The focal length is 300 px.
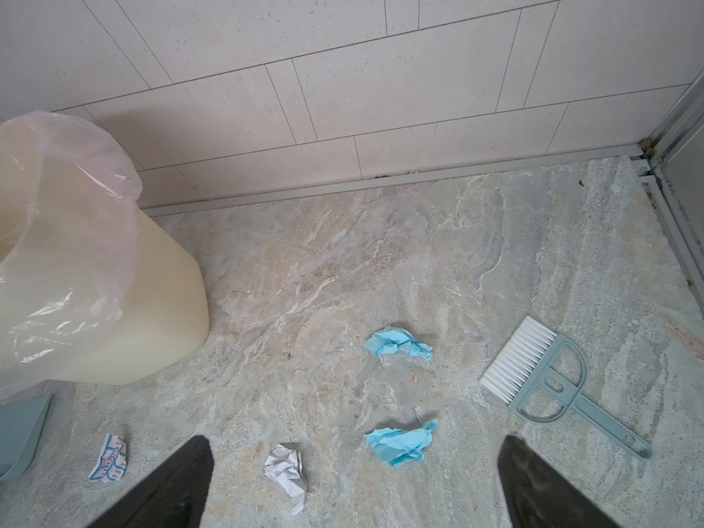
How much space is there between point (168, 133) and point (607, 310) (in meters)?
0.68

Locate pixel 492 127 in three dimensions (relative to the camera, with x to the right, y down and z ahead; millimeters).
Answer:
(216, -195, 475)

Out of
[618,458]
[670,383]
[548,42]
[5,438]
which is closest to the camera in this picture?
[618,458]

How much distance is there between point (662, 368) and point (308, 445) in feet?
1.40

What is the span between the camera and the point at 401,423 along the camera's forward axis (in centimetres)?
35.7

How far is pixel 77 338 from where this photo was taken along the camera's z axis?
0.907ft

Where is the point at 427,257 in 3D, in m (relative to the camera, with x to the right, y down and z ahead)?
(0.113, -0.007, 0.452)

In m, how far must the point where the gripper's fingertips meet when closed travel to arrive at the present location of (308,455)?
0.32

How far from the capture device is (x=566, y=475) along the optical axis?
1.009 feet

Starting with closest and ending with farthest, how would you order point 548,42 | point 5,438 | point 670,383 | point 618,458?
point 618,458 → point 670,383 → point 548,42 → point 5,438

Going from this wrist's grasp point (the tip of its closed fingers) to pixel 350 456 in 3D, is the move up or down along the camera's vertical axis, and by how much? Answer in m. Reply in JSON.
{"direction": "down", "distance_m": 0.166}

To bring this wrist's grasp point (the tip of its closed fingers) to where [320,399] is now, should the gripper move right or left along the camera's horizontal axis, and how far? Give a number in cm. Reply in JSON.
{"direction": "left", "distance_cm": 4.0}

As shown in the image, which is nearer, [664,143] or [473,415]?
[473,415]

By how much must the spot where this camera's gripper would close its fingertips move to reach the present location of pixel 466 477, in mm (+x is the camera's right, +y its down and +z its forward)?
(132, 168, 231)

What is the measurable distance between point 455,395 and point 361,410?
11.9 centimetres

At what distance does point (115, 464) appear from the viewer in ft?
1.28

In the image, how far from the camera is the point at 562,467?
311mm

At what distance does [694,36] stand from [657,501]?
1.584 ft

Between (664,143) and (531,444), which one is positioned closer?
(531,444)

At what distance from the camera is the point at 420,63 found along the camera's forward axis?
15.76 inches

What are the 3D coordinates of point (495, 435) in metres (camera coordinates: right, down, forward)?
(0.167, 0.187, 0.335)

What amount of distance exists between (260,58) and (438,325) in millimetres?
405

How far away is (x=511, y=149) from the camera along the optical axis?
510mm

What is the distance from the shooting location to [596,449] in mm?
313

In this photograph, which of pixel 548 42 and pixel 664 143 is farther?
pixel 664 143

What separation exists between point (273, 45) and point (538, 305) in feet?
1.51

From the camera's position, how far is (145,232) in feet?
1.23
